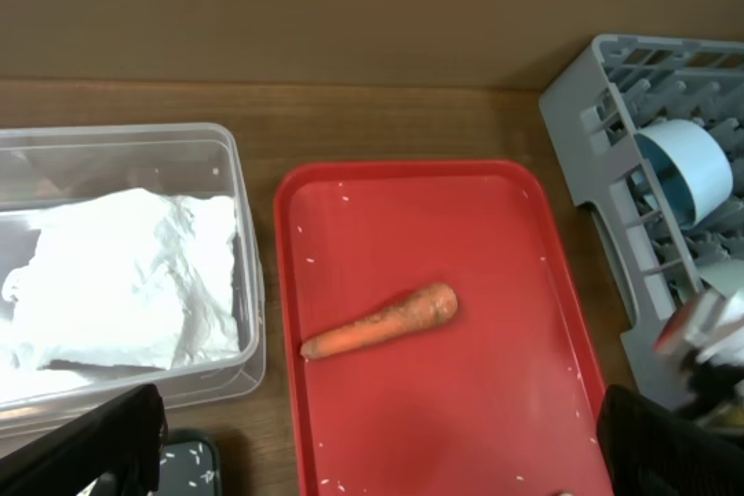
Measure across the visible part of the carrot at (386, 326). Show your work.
Physical size ≈ 13.7 cm
Endpoints: (313, 359), (455, 296)
Size in the image = sqrt((455 - 313)^2 + (359 - 296)^2) = 155 px
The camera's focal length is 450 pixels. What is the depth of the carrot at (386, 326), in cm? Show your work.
Distance = focal length * physical size / size in the image = 450 * 13.7 / 155 = 39.8 cm
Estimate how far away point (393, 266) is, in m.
0.444
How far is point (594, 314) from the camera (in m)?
0.478
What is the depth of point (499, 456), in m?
0.400
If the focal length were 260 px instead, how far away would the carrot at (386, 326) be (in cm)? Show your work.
Distance = focal length * physical size / size in the image = 260 * 13.7 / 155 = 23.0 cm
